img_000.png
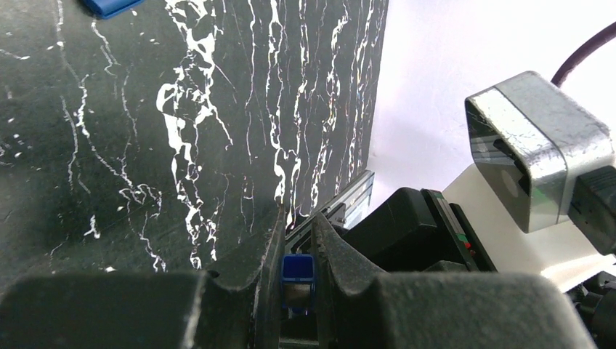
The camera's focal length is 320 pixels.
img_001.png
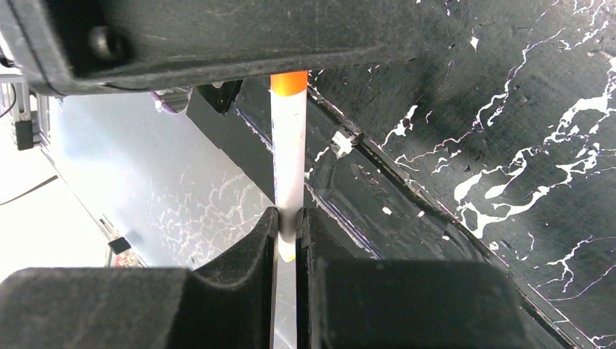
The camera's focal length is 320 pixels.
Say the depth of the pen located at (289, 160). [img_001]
0.12 m

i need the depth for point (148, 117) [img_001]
0.43 m

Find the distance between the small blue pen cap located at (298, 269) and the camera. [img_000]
0.12 m

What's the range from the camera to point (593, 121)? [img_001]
0.18 m

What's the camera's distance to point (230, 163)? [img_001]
0.36 m

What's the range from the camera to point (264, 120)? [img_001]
0.32 m

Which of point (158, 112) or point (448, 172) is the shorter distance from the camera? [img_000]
point (158, 112)

